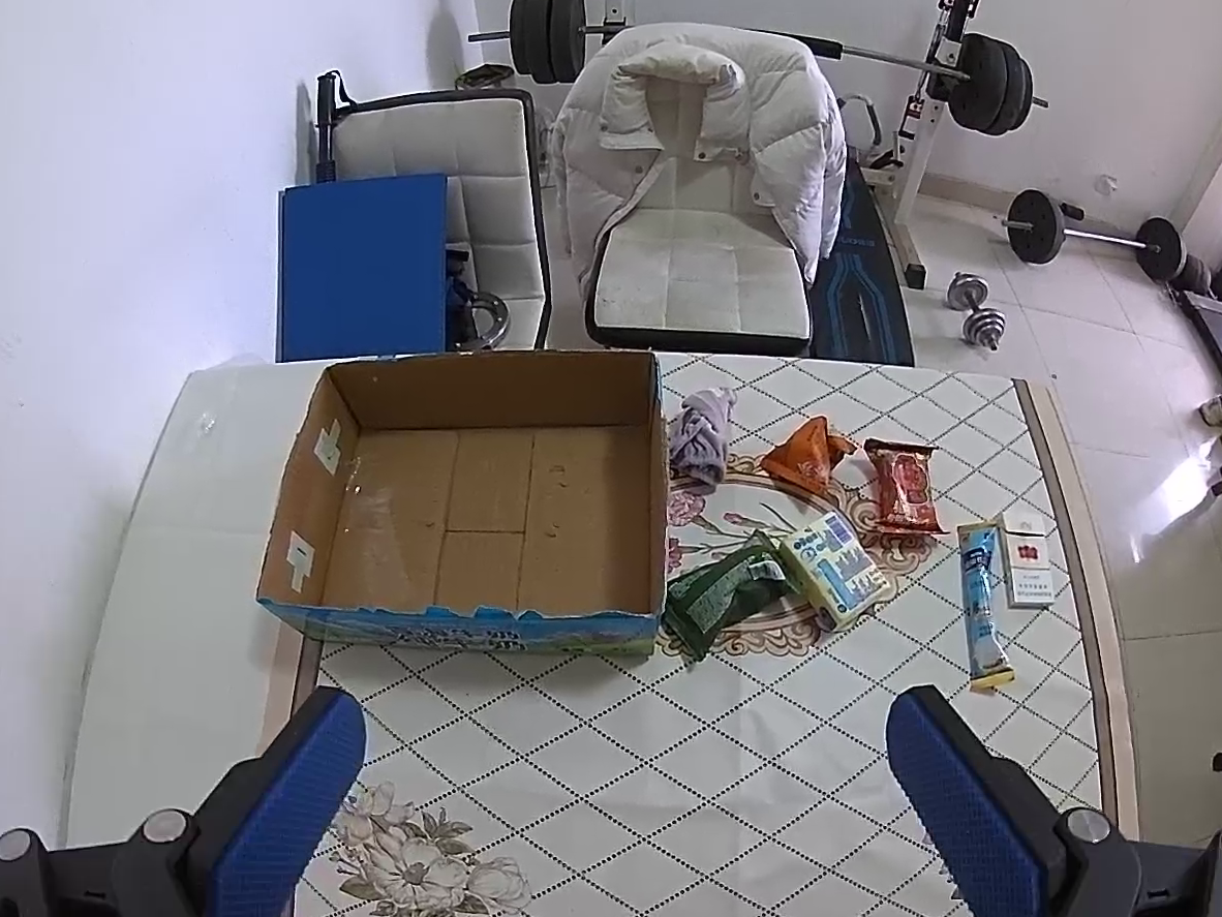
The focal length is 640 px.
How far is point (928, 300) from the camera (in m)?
1.750
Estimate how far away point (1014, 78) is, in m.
1.205
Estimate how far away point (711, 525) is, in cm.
60.1
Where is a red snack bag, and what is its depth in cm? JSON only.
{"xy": [904, 465], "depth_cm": 60.1}
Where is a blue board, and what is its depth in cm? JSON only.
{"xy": [363, 246], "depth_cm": 92.6}
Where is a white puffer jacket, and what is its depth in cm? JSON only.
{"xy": [771, 105], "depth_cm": 104.0}
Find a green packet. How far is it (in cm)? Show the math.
Location: (736, 586)
Opposite edges: (669, 632), (779, 552)
Apparent size = sqrt((779 - 669)^2 + (632 - 552)^2) = 136 px
Real size: about 11.8 cm
Depth = focal length * real size / apparent size = 640 * 11.8 / 136 = 55.5 cm
